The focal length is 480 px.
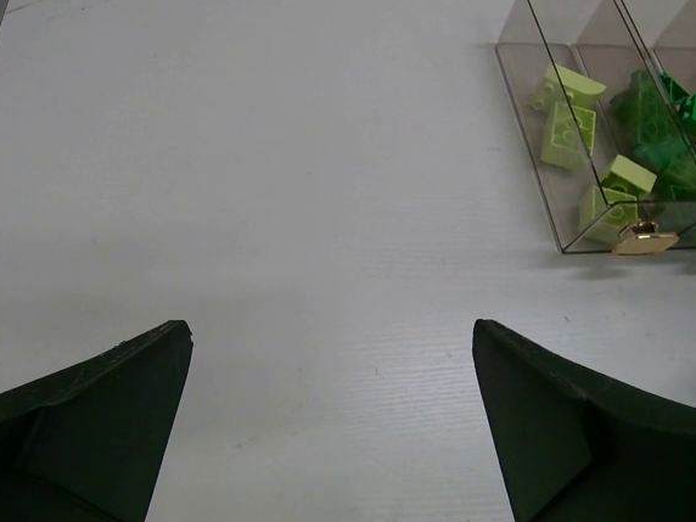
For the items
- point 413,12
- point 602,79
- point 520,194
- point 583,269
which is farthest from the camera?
point 413,12

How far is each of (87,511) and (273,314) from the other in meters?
0.212

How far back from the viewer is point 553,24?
1.415ft

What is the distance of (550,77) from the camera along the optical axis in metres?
0.354

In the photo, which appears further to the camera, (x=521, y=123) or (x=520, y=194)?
(x=521, y=123)

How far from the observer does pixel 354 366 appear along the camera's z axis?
0.958 feet

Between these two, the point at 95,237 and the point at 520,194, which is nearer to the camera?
the point at 95,237

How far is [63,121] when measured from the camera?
357 mm

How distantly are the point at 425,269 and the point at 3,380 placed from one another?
0.873ft

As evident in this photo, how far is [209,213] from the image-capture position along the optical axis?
332mm

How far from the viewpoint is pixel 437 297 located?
0.320m

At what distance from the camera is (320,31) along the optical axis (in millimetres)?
429

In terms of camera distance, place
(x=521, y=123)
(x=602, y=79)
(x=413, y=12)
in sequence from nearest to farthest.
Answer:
(x=521, y=123) → (x=602, y=79) → (x=413, y=12)

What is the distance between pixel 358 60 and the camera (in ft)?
1.366

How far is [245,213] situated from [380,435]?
17.3 centimetres

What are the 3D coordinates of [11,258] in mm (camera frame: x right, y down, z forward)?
(-216, -1, 302)

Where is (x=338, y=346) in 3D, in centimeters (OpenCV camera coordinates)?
(-0.6, 5.4, 29.7)

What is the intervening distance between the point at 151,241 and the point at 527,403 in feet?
0.908

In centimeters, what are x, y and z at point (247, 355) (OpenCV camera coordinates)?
(-6.1, 5.8, 28.9)

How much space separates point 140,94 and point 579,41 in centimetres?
39.1

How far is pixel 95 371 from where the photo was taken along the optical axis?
0.100 metres

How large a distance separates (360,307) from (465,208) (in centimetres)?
11.4

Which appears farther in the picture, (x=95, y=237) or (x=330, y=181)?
(x=330, y=181)
